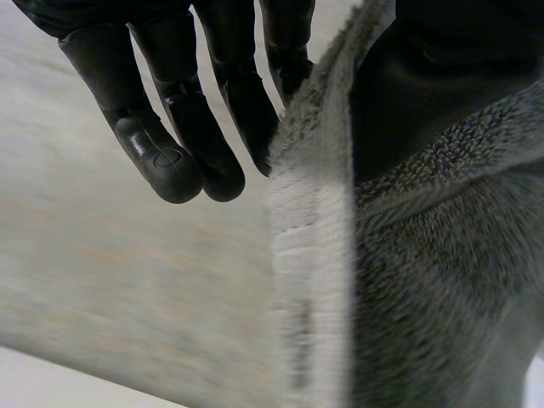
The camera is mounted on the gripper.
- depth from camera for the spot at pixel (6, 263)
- 66.2 cm
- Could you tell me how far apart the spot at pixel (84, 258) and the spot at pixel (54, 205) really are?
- 12.7 cm
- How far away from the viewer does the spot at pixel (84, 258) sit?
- 66.6 cm
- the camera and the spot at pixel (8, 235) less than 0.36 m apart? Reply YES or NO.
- NO
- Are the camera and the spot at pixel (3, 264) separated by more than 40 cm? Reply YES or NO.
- YES
